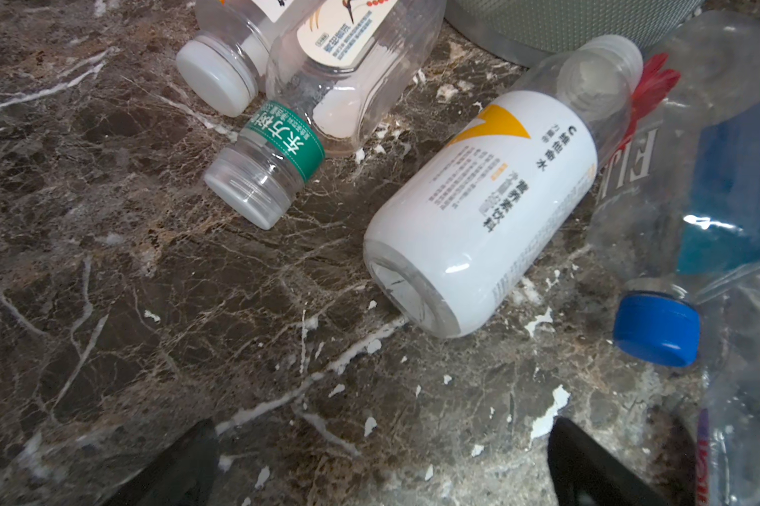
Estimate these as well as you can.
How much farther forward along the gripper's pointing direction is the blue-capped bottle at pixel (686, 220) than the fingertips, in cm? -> 7.6
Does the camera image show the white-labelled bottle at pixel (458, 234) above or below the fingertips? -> above
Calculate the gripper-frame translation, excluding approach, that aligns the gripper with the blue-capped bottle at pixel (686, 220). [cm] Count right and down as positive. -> [13.8, -2.9]
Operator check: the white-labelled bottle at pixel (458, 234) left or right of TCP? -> right
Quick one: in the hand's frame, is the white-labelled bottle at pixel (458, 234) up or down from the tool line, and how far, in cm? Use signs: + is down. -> -3.3
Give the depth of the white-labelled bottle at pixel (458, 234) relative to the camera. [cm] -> 12.8
